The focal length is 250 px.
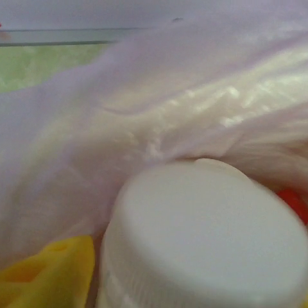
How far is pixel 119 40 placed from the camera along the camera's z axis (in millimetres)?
393

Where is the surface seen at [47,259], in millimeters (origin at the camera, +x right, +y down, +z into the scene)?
(-30, 30, 72)

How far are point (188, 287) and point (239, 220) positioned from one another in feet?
0.056

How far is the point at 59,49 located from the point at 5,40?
0.270 ft

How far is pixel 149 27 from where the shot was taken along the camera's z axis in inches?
16.16

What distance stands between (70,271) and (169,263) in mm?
50

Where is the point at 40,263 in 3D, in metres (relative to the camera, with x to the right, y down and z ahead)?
(-0.032, 0.030, 0.071)

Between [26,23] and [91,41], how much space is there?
0.105 meters

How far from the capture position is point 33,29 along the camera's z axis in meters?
0.400

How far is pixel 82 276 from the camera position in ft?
0.288

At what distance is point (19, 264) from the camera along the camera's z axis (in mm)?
72

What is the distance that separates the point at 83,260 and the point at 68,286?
0.011 meters

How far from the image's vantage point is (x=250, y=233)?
0.046 m

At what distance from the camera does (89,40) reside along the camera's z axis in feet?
1.286

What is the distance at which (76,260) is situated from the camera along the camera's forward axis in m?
0.081

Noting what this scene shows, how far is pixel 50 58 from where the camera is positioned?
380 millimetres

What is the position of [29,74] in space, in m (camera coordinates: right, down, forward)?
(-0.182, -0.117, 0.374)
